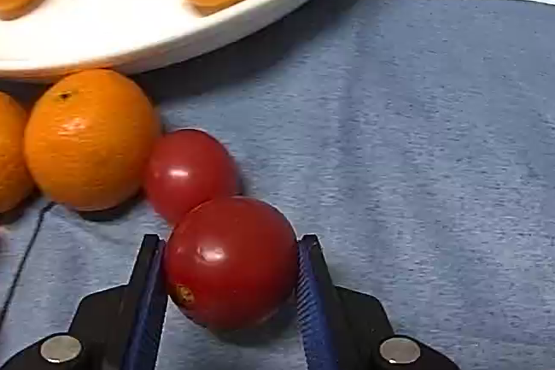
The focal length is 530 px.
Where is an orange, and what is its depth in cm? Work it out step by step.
Position in the image: (93, 127)
Opposite edges: (64, 203), (114, 72)
Size in pixels = √((114 − 64)² + (203 − 72)²) = 140 px
Physical size ≈ 4.3 cm
Depth = focal length × physical size / size in pixels = 530 × 4.3 / 140 = 16.3 cm
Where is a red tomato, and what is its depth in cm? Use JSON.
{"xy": [230, 255], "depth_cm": 10.8}
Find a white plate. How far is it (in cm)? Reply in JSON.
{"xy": [108, 8], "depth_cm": 23.4}
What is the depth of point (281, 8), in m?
0.18
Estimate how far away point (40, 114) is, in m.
0.16
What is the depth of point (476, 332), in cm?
11.7
